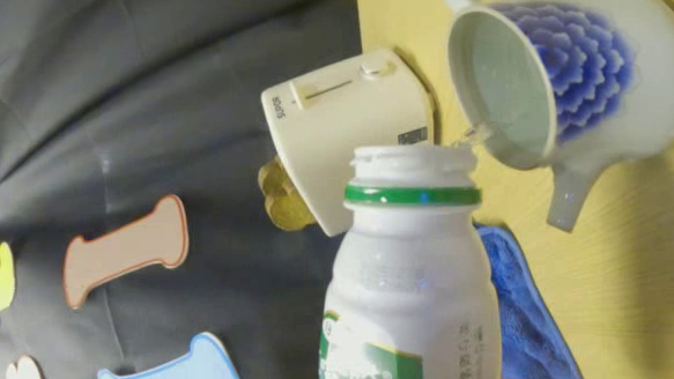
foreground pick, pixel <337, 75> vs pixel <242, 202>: pixel <337, 75>
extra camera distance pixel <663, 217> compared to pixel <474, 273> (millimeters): 45
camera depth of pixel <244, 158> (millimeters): 617
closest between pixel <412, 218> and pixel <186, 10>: pixel <412, 218>
